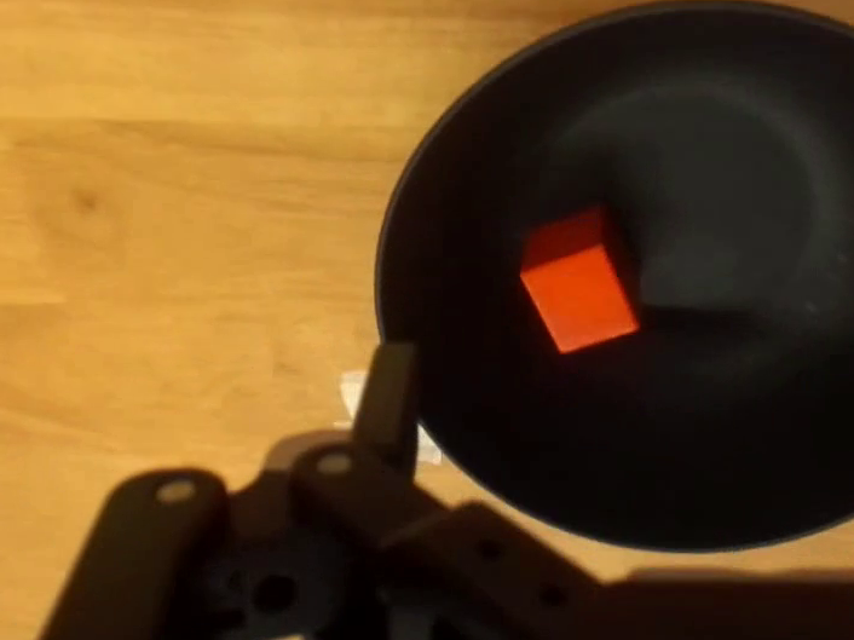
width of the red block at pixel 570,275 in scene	1.1 in.
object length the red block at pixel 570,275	1.6 in.
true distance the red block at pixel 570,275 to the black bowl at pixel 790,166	3.1 in.
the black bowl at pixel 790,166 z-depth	11.0 in.
